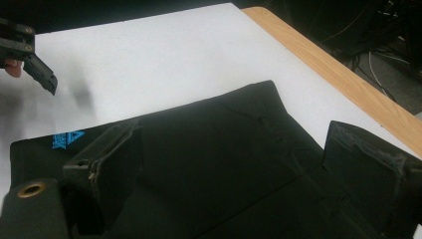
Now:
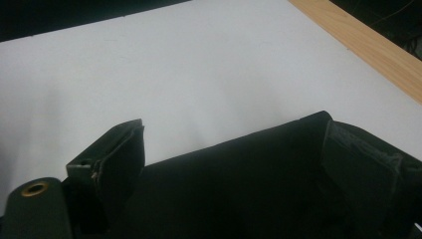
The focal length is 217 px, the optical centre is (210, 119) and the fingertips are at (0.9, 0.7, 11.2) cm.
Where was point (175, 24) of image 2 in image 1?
[164, 28]
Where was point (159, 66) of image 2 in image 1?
[153, 56]
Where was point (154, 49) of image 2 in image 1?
[149, 44]
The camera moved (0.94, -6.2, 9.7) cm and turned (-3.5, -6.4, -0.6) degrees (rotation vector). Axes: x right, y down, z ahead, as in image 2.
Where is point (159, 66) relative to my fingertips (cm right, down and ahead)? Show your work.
In image 1: (153, 56)
Lens distortion: small
With the camera's turn undone = (153, 56) rotated by (3.5, 6.4, 0.6) degrees = (178, 42)
Disparity in y = 42 - 66 = -24 px
Pixels from centre = 42 - 119 = -77 px
Depth = (focal length · move down - pixels from centre · move ahead) / disparity = (217 · (-6.2) - (-77) · 9.7) / (-24) = (-1345.4 - (-746.9)) / (-24) = -598.5 / (-24) = 24.9 cm
Right of the camera = (x - centre x) · depth / focal length = (159 - 210) · 24.9 / 217 = -5.9 cm
Down from the camera = (y - centre y) · depth / focal length = (66 - 119) · 24.9 / 217 = -6.1 cm
Offset = (right, down, depth) - fingertips = (-5.9, -6.1, 24.9) - (0.9, 0.7, 11.2) = (-6.8, -6.8, 13.7) cm
Is that point where the fingertips would close? no
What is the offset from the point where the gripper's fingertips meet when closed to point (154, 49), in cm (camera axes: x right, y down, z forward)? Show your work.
In image 1: (149, 44)
Lens distortion: small
With the camera's turn undone = (149, 44) rotated by (3.5, 6.4, 0.6) degrees = (174, 30)
Disparity in x = 174 - 154 = 20 px
Pixels from centre = 174 - 210 = -36 px
Depth = (focal length · move right - pixels from centre · move ahead) / disparity = (217 · 0.94 - (-36) · 9.7) / 20 = (203.98 - (-349.2)) / 20 = 553.18 / 20 = 27.7 cm
Right of the camera = (x - centre x) · depth / focal length = (154 - 210) · 27.7 / 217 = -7.1 cm
Down from the camera = (y - centre y) · depth / focal length = (49 - 119) · 27.7 / 217 = -8.9 cm
Offset = (right, down, depth) - fingertips = (-7.1, -8.9, 27.7) - (0.9, 0.7, 11.2) = (-8.0, -9.6, 16.5) cm
Is that point where the fingertips would close? no
